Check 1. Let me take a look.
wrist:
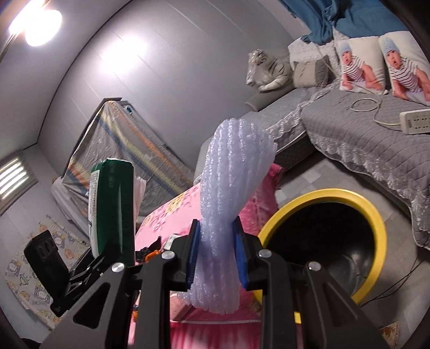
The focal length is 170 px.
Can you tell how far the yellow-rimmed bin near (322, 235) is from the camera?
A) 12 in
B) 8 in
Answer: A)
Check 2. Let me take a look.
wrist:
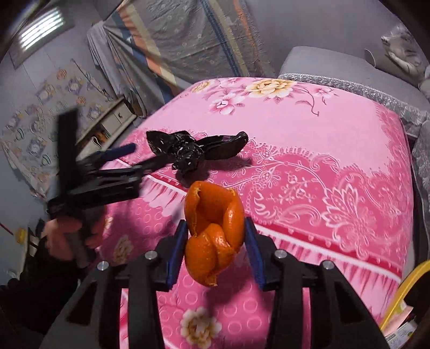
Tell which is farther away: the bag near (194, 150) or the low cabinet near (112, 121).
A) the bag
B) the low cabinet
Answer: B)
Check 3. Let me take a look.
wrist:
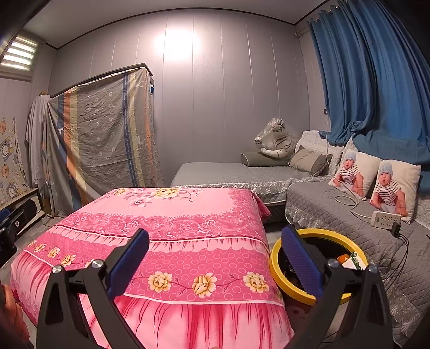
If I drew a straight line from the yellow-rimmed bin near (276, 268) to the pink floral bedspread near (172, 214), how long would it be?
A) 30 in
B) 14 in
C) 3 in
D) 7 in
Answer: B)
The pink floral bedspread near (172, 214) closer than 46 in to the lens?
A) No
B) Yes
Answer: B)
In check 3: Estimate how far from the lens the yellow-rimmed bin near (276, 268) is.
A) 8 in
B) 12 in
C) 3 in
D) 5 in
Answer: B)
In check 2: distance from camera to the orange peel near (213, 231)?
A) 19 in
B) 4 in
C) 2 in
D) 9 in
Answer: B)
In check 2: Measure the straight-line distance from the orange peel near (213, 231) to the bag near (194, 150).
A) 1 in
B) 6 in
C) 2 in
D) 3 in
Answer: B)
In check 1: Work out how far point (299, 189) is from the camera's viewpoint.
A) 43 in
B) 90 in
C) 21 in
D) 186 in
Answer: A)
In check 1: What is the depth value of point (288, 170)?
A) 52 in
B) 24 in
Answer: A)
